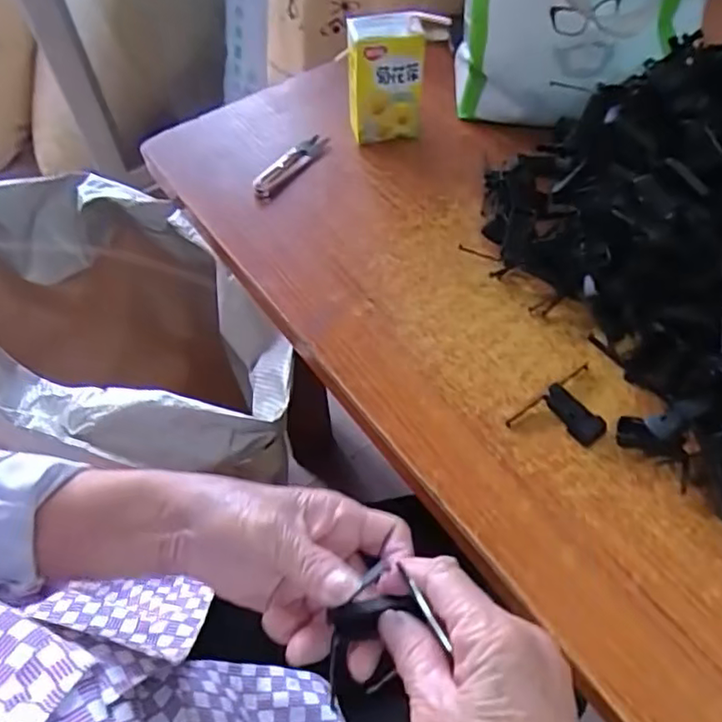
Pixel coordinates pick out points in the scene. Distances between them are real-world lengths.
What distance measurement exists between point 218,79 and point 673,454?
4.028 feet

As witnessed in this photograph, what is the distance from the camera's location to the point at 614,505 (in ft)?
1.390

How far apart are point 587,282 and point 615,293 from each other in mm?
22

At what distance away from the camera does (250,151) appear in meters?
0.627

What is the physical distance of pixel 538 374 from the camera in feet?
1.582

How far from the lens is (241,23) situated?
1.154 m

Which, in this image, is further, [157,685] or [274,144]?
[274,144]

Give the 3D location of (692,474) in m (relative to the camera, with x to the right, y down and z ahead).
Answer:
(0.224, 0.077, 0.425)

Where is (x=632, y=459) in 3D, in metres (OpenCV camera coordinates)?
(0.190, 0.069, 0.440)

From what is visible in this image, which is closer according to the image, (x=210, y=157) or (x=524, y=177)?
(x=524, y=177)

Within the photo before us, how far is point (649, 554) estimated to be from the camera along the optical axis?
1.335ft

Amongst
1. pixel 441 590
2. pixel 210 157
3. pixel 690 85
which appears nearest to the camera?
pixel 441 590

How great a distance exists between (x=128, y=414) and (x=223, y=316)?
0.153 metres

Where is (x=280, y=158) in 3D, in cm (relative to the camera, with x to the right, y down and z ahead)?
(-7.8, -19.7, 61.4)

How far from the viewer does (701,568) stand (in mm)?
401

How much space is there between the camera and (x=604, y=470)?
0.436 metres

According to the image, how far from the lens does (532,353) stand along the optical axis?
492mm

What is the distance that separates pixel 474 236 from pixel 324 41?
0.484 metres

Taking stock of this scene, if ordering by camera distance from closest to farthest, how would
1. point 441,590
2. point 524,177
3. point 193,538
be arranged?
point 441,590
point 193,538
point 524,177

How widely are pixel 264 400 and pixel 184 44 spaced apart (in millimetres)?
1009

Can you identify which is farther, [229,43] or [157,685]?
[229,43]

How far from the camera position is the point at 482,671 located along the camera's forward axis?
0.815 feet

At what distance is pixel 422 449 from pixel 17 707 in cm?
27.9
